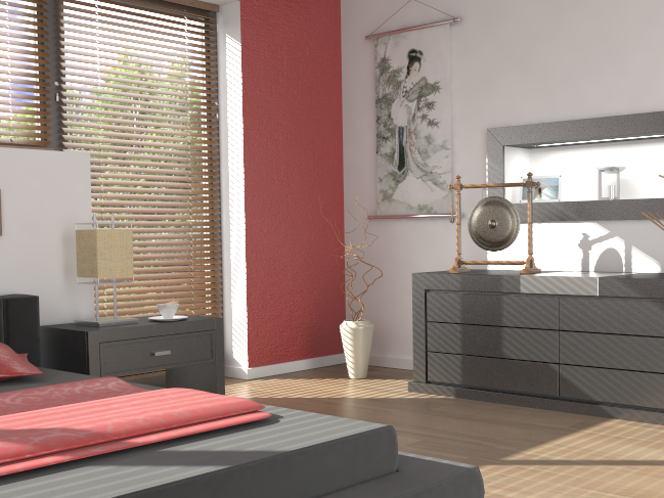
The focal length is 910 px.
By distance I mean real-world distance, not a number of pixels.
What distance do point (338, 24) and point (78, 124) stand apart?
183 centimetres

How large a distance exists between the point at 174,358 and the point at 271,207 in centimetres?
139

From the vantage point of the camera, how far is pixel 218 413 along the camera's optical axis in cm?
240

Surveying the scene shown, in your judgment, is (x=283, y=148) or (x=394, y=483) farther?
(x=283, y=148)

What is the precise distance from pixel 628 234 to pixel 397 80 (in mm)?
1720

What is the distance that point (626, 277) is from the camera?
12.5 feet

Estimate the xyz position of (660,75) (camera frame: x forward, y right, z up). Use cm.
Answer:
(422, 156, 83)

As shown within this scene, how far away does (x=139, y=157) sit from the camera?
15.9 feet

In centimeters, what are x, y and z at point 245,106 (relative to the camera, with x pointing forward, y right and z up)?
(512, -48, 79)

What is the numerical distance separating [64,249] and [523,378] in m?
2.18

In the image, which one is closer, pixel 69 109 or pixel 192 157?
pixel 69 109

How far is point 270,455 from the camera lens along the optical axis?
2.07 metres

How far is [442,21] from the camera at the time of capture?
508 cm

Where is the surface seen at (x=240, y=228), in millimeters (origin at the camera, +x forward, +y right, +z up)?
(5146, -506, 113)

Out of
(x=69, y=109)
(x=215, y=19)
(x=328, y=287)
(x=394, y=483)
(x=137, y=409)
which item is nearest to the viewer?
(x=394, y=483)

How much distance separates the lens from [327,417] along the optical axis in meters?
2.48

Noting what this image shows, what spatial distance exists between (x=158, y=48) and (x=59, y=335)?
5.88 ft

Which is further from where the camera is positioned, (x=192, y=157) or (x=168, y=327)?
(x=192, y=157)

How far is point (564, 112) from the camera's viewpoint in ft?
15.0

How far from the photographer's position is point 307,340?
215 inches

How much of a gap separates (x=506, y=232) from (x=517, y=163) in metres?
0.64

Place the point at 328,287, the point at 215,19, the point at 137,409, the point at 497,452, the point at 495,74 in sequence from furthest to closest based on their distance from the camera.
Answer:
the point at 328,287, the point at 215,19, the point at 495,74, the point at 497,452, the point at 137,409

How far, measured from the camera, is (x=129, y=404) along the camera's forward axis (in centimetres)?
249
